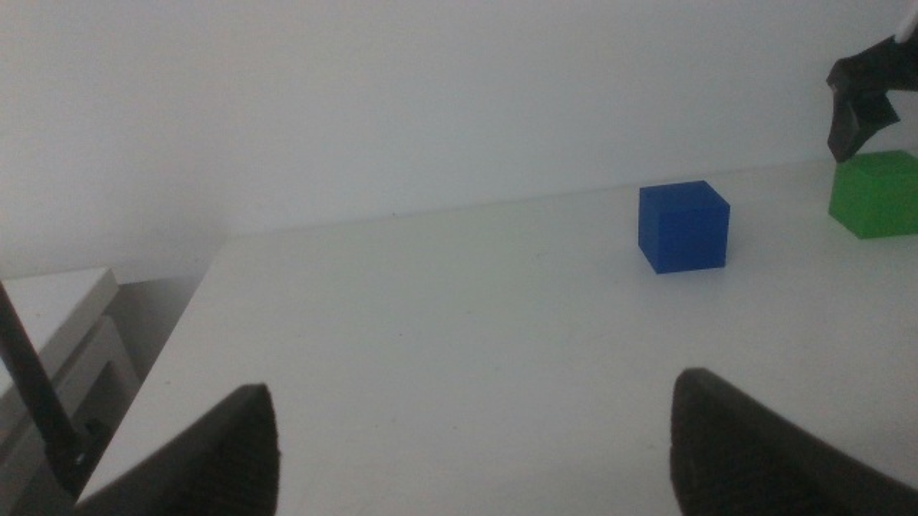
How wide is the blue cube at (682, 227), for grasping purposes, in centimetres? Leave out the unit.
6.7
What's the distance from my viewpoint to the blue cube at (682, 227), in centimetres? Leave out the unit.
47.5
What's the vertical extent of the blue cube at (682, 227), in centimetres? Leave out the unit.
5.3
